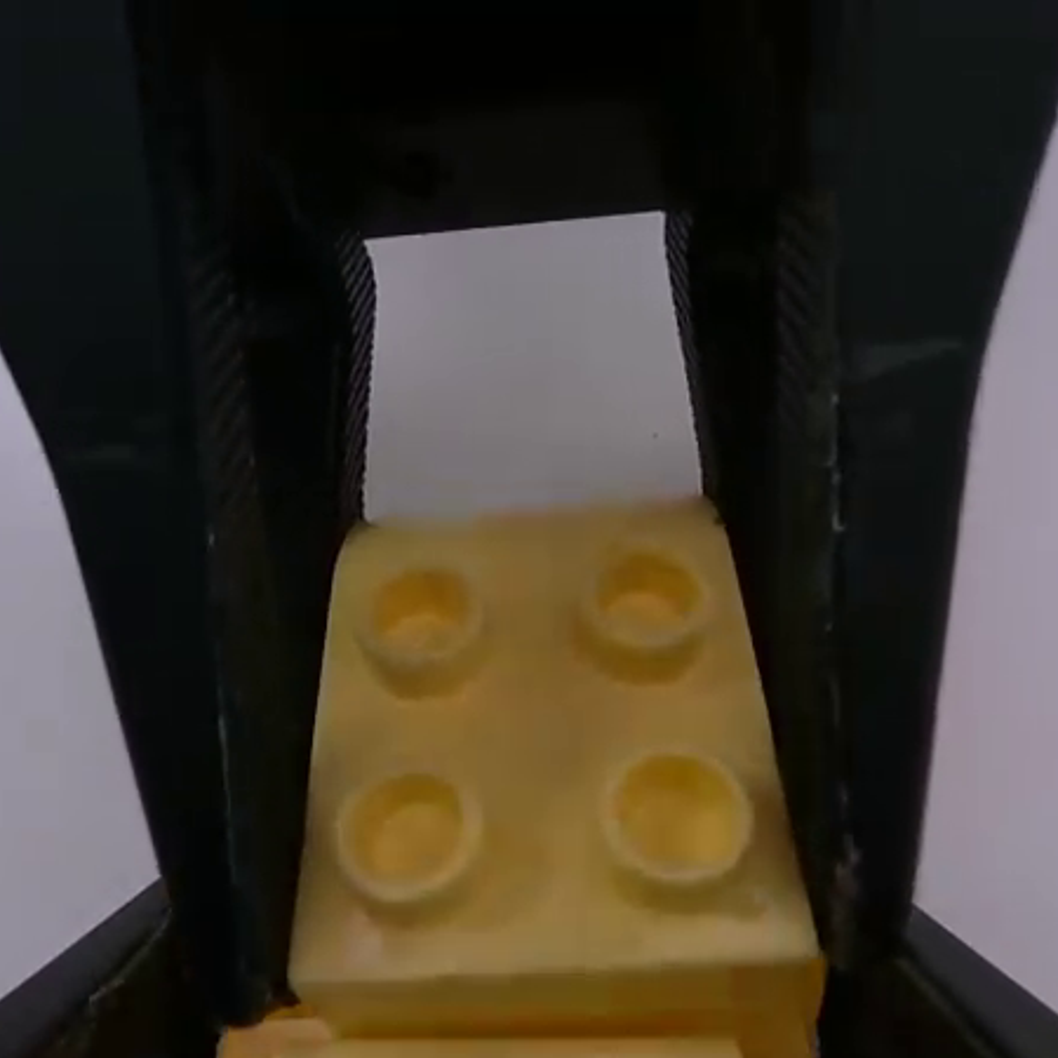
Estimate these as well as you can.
<question>camera to the block seen at 548,852 distance pls</question>
<answer>6.2 cm.</answer>
<question>How wide must the gripper open to fit around the block seen at 548,852?</question>
<answer>3.2 cm.</answer>
